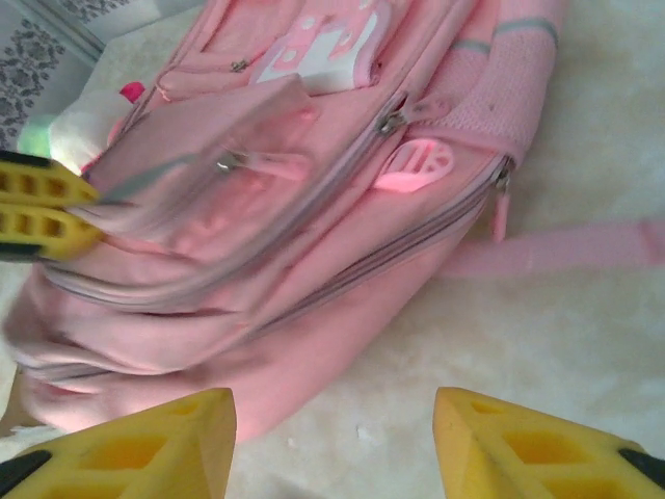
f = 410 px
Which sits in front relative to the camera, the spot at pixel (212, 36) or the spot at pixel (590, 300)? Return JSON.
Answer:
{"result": "spot at pixel (590, 300)"}
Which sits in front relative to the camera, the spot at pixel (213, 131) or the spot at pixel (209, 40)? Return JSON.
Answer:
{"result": "spot at pixel (213, 131)"}
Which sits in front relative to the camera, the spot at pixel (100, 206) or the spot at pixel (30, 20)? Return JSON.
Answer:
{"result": "spot at pixel (100, 206)"}
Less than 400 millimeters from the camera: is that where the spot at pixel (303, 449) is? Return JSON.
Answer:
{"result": true}
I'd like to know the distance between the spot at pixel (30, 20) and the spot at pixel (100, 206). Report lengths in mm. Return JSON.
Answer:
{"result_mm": 739}
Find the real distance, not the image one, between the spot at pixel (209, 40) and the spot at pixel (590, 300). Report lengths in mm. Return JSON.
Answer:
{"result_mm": 384}
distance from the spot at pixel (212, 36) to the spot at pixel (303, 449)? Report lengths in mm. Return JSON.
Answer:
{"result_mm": 370}
